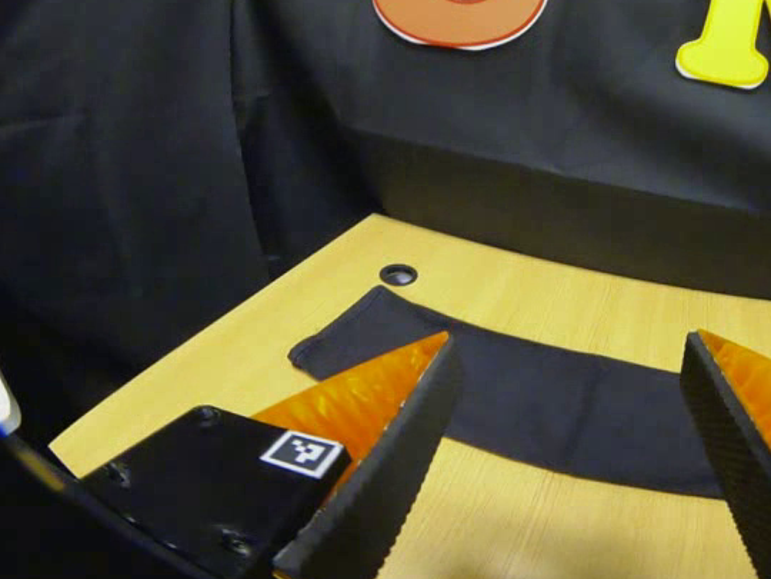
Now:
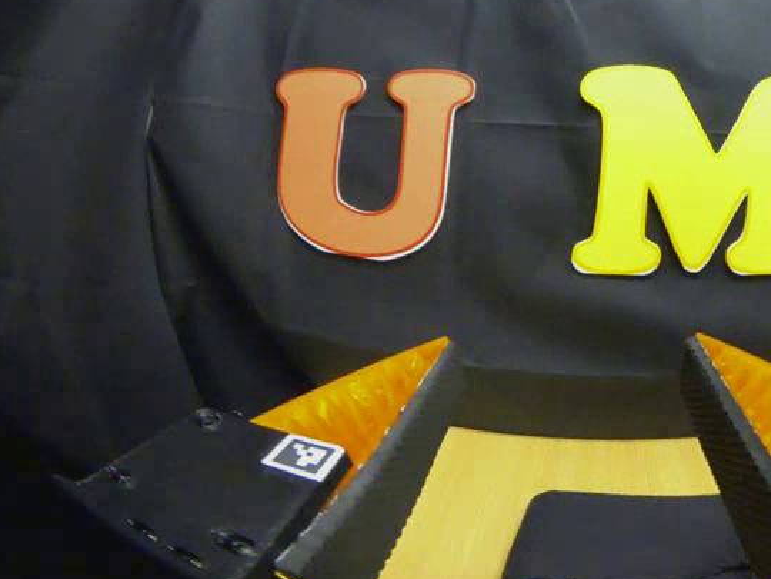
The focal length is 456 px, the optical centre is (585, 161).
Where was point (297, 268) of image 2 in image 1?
[382, 62]
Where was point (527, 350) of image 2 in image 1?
[617, 157]
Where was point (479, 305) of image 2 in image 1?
[571, 103]
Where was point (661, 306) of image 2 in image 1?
[761, 127]
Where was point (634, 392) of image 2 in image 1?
[715, 216]
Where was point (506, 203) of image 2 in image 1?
[618, 2]
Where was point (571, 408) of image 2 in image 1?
[649, 226]
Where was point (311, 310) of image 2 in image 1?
[395, 111]
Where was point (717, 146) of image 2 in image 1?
out of view
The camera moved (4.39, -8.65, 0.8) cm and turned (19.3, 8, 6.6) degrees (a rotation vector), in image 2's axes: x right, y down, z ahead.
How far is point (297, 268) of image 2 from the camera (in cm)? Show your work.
In image 1: (382, 62)
Lens distortion: too large to triangulate
Depth by eye ≈ 51.9 cm
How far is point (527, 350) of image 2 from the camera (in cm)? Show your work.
In image 1: (617, 157)
Lens distortion: too large to triangulate
Depth by eye ≈ 50.9 cm
